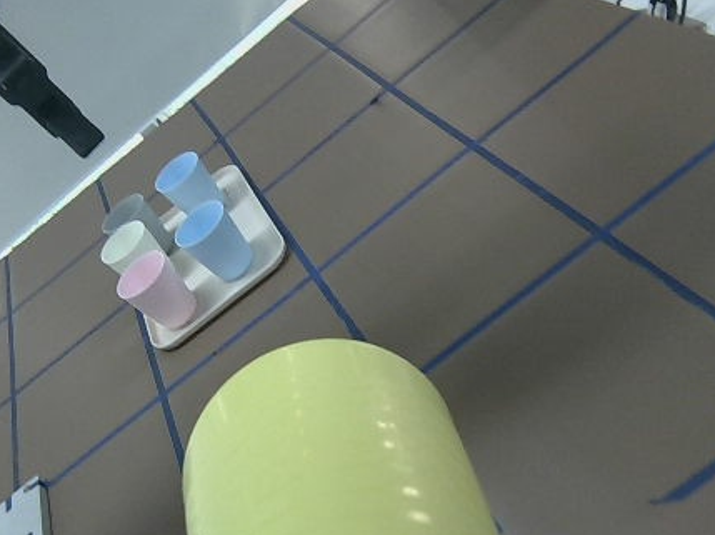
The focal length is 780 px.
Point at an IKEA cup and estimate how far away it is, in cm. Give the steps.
Pixel: (209, 234)
Opposite edges: (189, 213), (247, 271)
Span in pixels = √((247 − 189)² + (271 − 213)²) = 82 px
Real span ≈ 10.8 cm
Distance from the camera = focal length × real span / span in pixels = 780 × 10.8 / 82 = 102.7 cm
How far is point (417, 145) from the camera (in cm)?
97.1
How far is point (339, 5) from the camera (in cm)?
137.2
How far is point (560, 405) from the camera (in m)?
0.63
